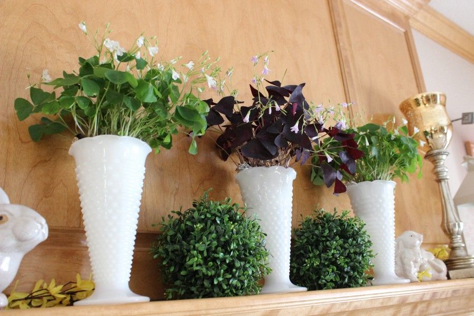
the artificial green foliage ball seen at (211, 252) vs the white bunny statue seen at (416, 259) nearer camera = The artificial green foliage ball
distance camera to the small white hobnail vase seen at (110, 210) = 881 millimeters
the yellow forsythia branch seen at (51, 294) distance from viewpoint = 893 millimeters
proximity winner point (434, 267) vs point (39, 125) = Point (39, 125)
